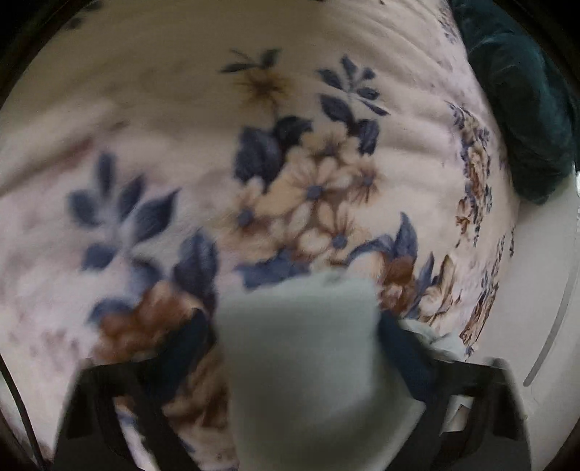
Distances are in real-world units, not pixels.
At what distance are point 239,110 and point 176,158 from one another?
4.4cm

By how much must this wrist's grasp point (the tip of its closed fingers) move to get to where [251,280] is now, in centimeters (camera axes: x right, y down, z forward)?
(-2.5, -1.3, 0.8)

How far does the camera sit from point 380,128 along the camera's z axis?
0.495 feet

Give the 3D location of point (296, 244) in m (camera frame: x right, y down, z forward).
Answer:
(0.003, -0.001, 0.146)

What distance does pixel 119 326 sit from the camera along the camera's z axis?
0.329 feet

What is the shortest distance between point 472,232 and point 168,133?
0.384 metres

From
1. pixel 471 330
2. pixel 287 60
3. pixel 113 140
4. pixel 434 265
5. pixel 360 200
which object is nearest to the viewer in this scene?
pixel 113 140

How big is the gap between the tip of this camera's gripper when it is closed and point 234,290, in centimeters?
3.7

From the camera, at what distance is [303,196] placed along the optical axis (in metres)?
0.140

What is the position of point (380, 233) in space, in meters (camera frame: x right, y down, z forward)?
(0.072, -0.011, 0.173)

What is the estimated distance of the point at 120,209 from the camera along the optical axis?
0.093 m

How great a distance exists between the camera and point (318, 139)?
0.134m

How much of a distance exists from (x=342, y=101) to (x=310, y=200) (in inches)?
3.04

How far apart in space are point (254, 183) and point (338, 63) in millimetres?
112

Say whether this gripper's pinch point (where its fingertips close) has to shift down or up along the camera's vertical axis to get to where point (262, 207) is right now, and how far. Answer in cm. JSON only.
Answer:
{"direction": "up", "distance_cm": 5.8}

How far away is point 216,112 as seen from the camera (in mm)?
103

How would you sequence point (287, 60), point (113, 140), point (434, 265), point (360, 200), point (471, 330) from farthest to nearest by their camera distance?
1. point (471, 330)
2. point (434, 265)
3. point (360, 200)
4. point (287, 60)
5. point (113, 140)

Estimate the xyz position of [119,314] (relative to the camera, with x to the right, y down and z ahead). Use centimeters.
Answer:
(-10.4, 4.1, 10.0)

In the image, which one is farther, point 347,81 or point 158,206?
point 347,81

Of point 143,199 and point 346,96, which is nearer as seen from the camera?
point 143,199

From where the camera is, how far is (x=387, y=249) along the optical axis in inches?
7.09

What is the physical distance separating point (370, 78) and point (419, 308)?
0.245 meters

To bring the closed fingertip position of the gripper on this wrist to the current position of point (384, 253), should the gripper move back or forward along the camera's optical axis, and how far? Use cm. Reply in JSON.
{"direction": "forward", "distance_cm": 4.9}

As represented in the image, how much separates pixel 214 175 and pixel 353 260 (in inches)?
4.58

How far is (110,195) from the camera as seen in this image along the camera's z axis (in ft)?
0.288

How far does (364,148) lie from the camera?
0.491 feet

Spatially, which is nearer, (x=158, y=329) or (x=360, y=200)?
(x=158, y=329)
